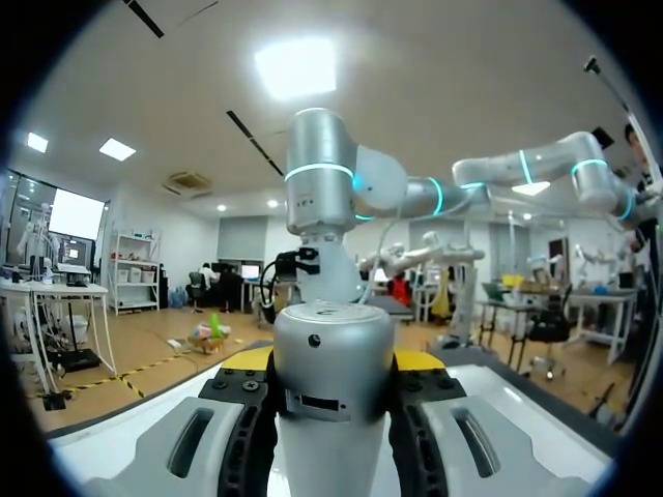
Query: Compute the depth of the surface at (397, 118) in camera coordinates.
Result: 2.00 m
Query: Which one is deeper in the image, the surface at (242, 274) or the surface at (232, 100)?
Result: The surface at (242, 274)
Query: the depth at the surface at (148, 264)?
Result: 3.30 m
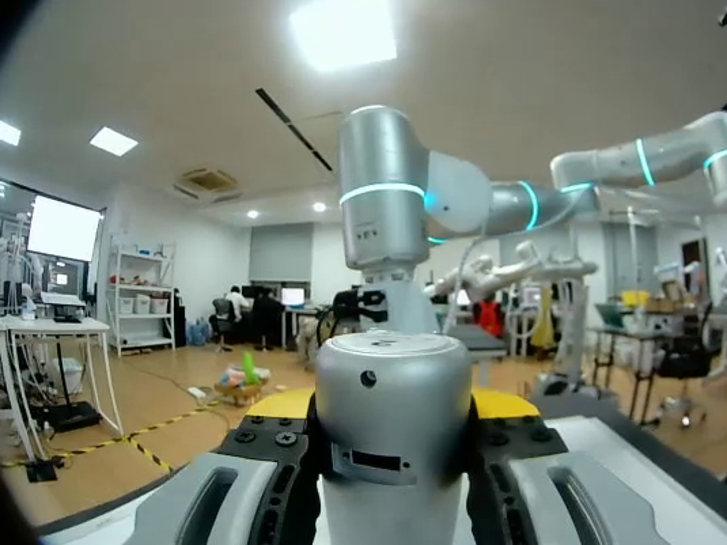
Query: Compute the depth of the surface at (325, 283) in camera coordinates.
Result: 5.06 m
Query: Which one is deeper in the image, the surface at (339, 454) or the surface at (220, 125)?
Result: The surface at (220, 125)
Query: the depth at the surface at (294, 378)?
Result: 3.18 m
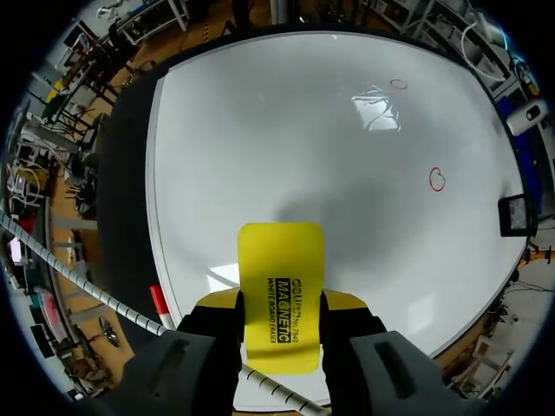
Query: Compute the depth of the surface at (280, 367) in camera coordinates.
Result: 0.08 m
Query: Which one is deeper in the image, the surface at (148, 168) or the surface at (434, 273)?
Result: The surface at (148, 168)
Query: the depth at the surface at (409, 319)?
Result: 0.15 m
